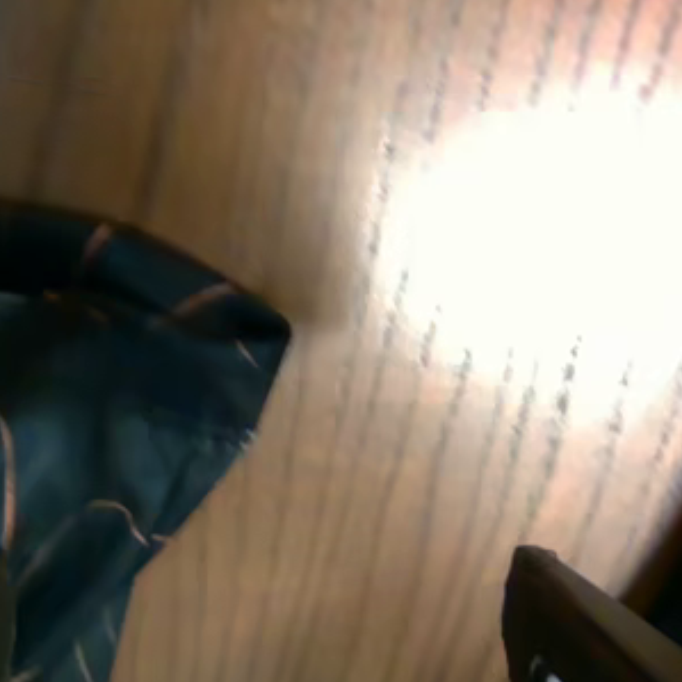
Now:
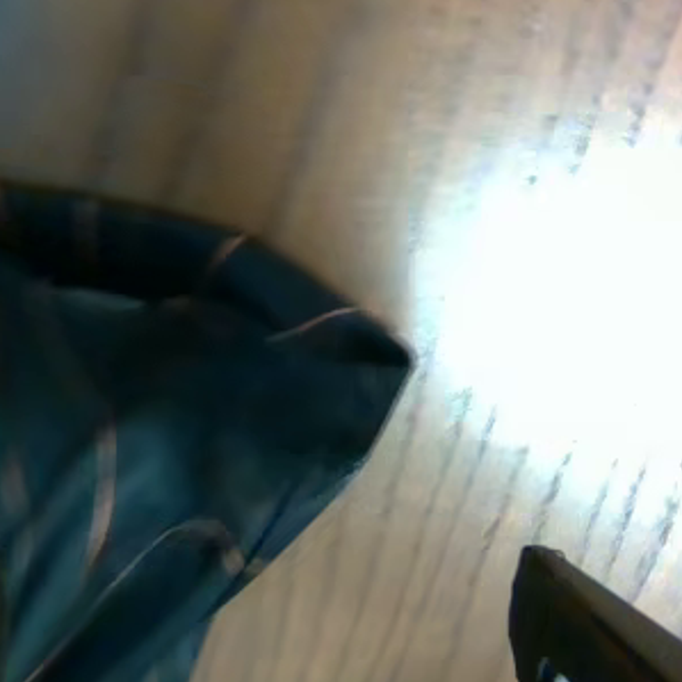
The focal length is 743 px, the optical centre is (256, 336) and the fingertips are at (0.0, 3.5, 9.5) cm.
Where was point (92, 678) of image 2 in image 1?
[21, 657]
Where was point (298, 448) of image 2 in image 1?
[187, 426]
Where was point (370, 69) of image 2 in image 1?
[218, 52]
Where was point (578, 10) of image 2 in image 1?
out of view
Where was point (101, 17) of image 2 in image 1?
out of view
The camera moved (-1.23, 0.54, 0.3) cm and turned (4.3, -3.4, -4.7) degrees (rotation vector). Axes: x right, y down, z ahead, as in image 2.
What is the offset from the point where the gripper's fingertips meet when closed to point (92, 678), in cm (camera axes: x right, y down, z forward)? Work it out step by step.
Match in image 1: (21, 657)
Lens distortion: small
Corrected for the turn = (21, 657) rotated by (-4.3, 3.4, 4.7) degrees = (33, 700)
Parallax in x = 33 - 92 = -59 px
Pixels from centre = 33 - 256 = -223 px
Depth = (focal length · move right - pixels from centre · move ahead) / parallax = (743 · (-1.23) - (-223) · 0.3) / (-59) = (-913.89 - (-66.9)) / (-59) = -846.99 / (-59) = 14.4 cm
Right of the camera = (x - centre x) · depth / focal length = (92 - 256) · 14.4 / 743 = -3.2 cm
Down from the camera = (y - centre y) · depth / focal length = (678 - 336) · 14.4 / 743 = 6.6 cm
Offset = (right, down, depth) - fingertips = (-3.2, 6.6, 14.4) - (0.0, 3.5, 9.5) = (-3.2, 3.1, 4.9) cm
Between the fingers? no
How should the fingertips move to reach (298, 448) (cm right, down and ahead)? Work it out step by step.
Match in image 1: (187, 426)
Lens distortion: small
Corrected for the turn = (187, 426) rotated by (-4.3, 3.4, 4.7) degrees = (221, 478)
Parallax in x = 221 - 298 = -77 px
Pixels from centre = 221 - 256 = -35 px
Depth = (focal length · move right - pixels from centre · move ahead) / parallax = (743 · (-1.23) - (-35) · 0.3) / (-77) = (-913.89 - (-10.5)) / (-77) = -903.39 / (-77) = 11.7 cm
Right of the camera = (x - centre x) · depth / focal length = (298 - 256) · 11.7 / 743 = 0.7 cm
Down from the camera = (y - centre y) · depth / focal length = (448 - 336) · 11.7 / 743 = 1.8 cm
Offset = (right, down, depth) - fingertips = (0.7, 1.8, 11.7) - (0.0, 3.5, 9.5) = (0.7, -1.7, 2.2) cm
Between the fingers? no
